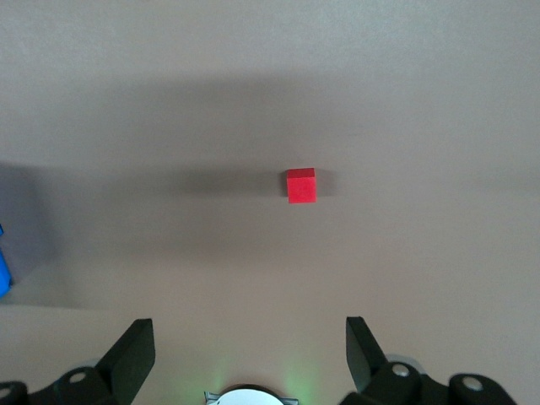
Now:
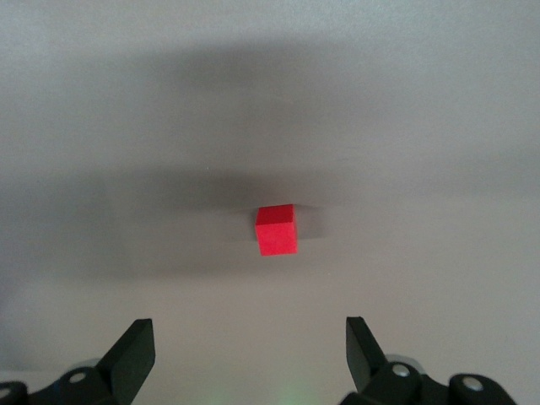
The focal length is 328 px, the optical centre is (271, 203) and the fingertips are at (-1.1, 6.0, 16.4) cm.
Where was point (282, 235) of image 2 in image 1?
[305, 187]
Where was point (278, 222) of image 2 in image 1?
[304, 176]
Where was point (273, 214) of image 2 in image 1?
[298, 173]
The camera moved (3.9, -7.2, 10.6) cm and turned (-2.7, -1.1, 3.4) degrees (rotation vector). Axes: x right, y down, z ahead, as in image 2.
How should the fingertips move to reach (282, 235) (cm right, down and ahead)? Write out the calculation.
Match in image 1: (305, 187)
Lens distortion: small
Corrected for the turn = (305, 187) rotated by (2.7, 1.1, -3.4) degrees = (310, 169)
Shift in y = 169 - 235 = -66 px
Pixels from centre = 169 - 203 = -34 px
Depth = (focal length × move down - pixels from centre × move ahead) / shift = (328 × (-7.2) - (-34) × 10.6) / (-66) = (-2361.6 - (-360.4)) / (-66) = -2001.2 / (-66) = 30.3 cm
Right of the camera = (x - centre x) × depth / focal length = (282 - 271) × 30.3 / 328 = 1.0 cm
Down from the camera = (y - centre y) × depth / focal length = (235 - 203) × 30.3 / 328 = 3.0 cm
From the fingertips = (right, down, depth) - fingertips = (1.0, 3.0, 30.3) - (-1.1, 6.0, 16.4) = (2.1, -3.0, 13.9) cm
Between the fingers? no
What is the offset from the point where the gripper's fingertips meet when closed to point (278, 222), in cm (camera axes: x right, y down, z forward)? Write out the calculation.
Match in image 1: (304, 176)
Lens distortion: small
Corrected for the turn = (304, 176) rotated by (2.7, 1.1, -3.4) degrees = (308, 158)
Shift in y = 158 - 222 = -64 px
Pixels from centre = 158 - 203 = -45 px
Depth = (focal length × move down - pixels from centre × move ahead) / shift = (328 × (-7.2) - (-45) × 10.6) / (-64) = (-2361.6 - (-477)) / (-64) = -1884.6 / (-64) = 29.4 cm
Right of the camera = (x - centre x) × depth / focal length = (278 - 271) × 29.4 / 328 = 0.6 cm
Down from the camera = (y - centre y) × depth / focal length = (222 - 203) × 29.4 / 328 = 1.7 cm
From the fingertips = (right, down, depth) - fingertips = (0.6, 1.7, 29.4) - (-1.1, 6.0, 16.4) = (1.7, -4.3, 13.0) cm
Between the fingers? no
